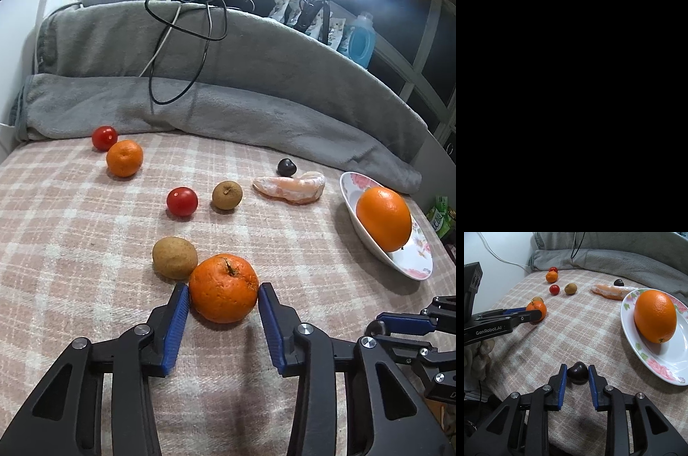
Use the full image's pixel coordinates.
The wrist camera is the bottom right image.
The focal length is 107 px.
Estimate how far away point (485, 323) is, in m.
0.08
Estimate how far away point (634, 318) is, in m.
0.13
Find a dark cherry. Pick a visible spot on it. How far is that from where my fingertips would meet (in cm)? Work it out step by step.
Where the fingertips would meet: at (577, 369), depth ~ 12.9 cm
Dark cherry: at (577, 372), depth ~ 11.1 cm
Ahead = object depth - fingertip depth = 11.1 - 12.9 = -1.8 cm
Right of the fingertips ~ 0.0 cm
Down from the fingertips ~ -0.2 cm
Total distance = sqrt(ahead**2 + right**2 + down**2) = sqrt((-1.8)**2 + 0.0**2 + (-0.2)**2) = 1.8 cm
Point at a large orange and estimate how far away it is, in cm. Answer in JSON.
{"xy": [655, 316], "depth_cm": 9.2}
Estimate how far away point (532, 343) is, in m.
0.16
